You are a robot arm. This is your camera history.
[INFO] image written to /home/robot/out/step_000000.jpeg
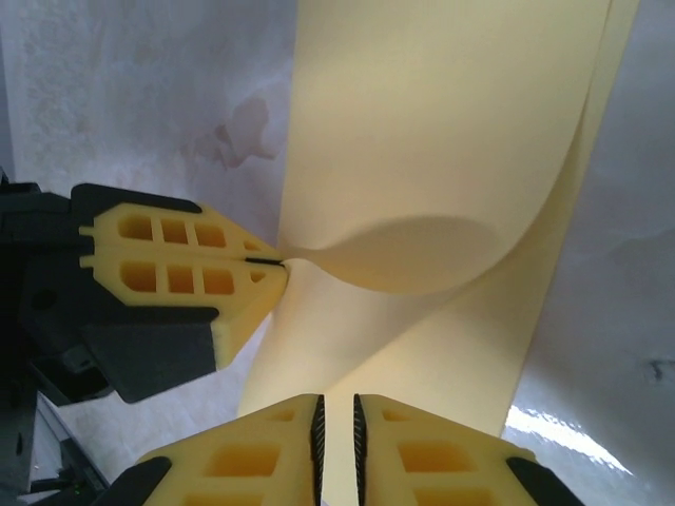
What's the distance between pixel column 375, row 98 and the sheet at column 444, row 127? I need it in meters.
approximately 0.026 m

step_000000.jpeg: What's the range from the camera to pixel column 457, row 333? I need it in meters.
approximately 0.115 m

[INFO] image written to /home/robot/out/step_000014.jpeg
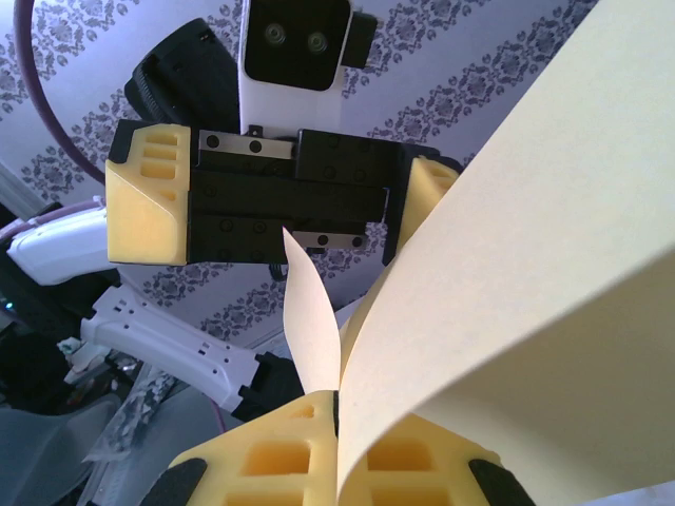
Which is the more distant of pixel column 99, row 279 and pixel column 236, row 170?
pixel column 99, row 279

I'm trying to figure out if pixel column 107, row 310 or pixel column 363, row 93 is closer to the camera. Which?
pixel column 107, row 310

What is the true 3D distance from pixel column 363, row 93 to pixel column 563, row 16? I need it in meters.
approximately 0.327 m

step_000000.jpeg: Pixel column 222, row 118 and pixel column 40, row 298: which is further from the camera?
pixel column 222, row 118

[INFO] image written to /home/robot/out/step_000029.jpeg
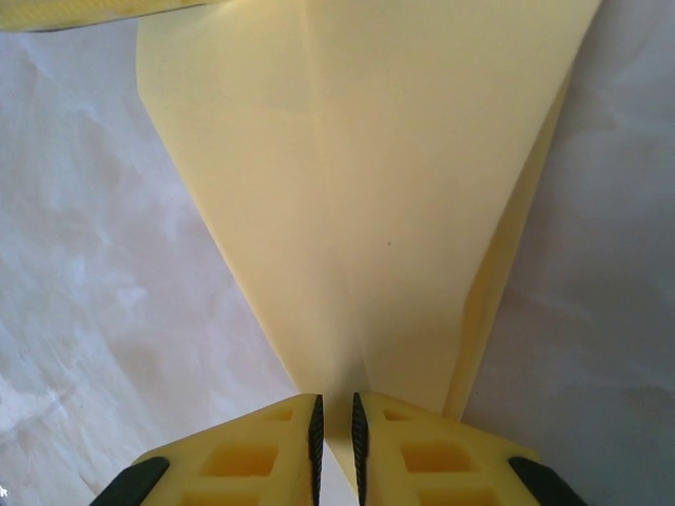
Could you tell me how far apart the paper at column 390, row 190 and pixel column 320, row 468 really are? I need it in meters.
approximately 0.065 m

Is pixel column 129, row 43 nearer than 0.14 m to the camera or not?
yes

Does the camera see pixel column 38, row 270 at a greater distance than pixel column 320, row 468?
yes

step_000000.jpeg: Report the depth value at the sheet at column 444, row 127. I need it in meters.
approximately 0.112 m

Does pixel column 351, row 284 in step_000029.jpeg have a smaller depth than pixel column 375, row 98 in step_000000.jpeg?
yes

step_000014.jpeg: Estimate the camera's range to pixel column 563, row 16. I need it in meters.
approximately 0.631 m

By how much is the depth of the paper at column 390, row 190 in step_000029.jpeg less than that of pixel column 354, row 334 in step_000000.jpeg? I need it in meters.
0.063 m

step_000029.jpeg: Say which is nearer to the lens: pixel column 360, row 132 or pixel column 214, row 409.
pixel column 360, row 132

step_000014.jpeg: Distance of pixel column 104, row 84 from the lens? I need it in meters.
approximately 0.596 m

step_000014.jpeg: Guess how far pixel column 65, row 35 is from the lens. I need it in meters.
approximately 0.564 m

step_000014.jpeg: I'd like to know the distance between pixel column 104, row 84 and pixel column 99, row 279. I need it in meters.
approximately 0.327 m

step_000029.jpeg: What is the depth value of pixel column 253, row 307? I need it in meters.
approximately 0.103 m

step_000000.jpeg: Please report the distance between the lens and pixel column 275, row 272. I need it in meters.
approximately 0.147 m

